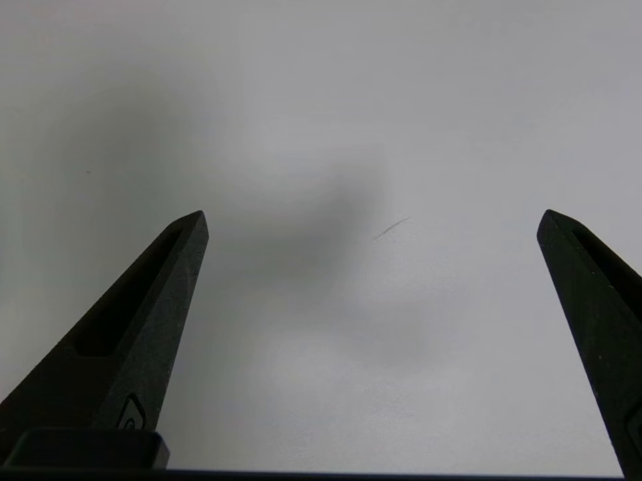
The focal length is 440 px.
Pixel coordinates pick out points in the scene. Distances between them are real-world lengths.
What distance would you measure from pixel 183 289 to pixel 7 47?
0.211m

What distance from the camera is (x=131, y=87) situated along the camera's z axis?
0.757ft

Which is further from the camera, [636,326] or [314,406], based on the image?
[314,406]

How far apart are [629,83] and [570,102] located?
42mm

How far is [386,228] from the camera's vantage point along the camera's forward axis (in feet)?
0.776

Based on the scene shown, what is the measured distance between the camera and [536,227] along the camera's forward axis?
243mm

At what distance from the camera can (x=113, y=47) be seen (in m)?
0.232

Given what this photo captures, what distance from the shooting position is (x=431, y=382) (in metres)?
0.233

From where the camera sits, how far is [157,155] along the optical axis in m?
0.230

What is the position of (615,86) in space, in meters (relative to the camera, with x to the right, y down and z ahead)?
(0.176, -0.092, 0.253)

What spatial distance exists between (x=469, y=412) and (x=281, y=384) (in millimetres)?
103

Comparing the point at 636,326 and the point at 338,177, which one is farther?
the point at 338,177

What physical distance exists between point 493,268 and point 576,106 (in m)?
0.110

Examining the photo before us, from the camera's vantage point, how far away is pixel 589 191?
0.810 ft

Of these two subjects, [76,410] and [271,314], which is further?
[271,314]

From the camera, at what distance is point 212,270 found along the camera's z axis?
0.228 metres

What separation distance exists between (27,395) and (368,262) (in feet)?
0.605

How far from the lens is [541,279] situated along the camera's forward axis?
0.241 m

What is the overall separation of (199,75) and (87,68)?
0.058 metres

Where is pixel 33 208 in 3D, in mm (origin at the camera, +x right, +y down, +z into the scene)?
(-146, -16, 223)

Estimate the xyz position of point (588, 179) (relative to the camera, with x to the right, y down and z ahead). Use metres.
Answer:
(0.156, -0.036, 0.248)
